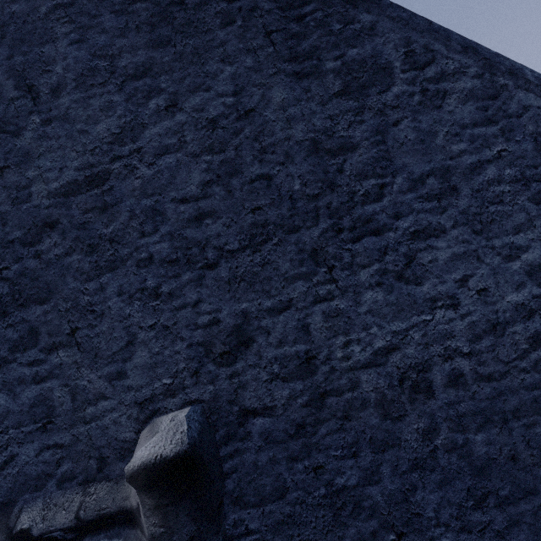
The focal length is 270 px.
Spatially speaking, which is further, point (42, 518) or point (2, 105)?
point (2, 105)

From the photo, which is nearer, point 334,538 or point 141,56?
point 334,538

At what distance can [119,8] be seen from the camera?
7.04ft

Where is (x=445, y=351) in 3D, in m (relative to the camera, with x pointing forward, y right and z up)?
(1.93, 1.25, -0.58)

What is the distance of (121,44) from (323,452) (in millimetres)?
3418

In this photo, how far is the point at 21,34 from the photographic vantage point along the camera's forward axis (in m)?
2.13

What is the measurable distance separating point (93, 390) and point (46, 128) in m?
1.99

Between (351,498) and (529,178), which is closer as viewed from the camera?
(351,498)

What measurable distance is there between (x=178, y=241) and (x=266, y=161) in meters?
0.89

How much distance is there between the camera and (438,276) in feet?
6.44

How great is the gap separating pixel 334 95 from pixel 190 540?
3.13 m

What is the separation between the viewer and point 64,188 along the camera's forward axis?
6.65 ft

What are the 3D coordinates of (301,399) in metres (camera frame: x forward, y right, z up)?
(1.91, 0.22, -0.91)

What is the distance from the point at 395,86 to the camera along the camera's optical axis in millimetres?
2082

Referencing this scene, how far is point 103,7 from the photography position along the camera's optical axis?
2.15 meters

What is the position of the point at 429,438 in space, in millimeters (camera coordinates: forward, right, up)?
(1893, 1115, -1174)

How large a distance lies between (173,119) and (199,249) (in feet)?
3.37

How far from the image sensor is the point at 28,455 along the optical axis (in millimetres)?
1884

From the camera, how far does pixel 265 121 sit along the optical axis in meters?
2.06

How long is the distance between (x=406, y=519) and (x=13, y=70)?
4394mm

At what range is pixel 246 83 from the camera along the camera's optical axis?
209cm
